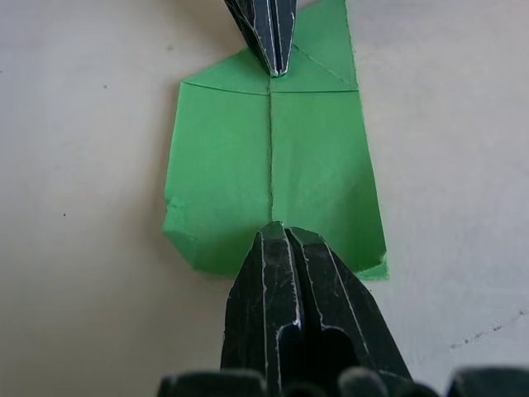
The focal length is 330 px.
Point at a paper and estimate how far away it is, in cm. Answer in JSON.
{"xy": [267, 149], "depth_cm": 11.8}
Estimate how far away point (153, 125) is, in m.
0.119
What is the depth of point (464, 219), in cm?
10.9
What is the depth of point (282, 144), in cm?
11.9
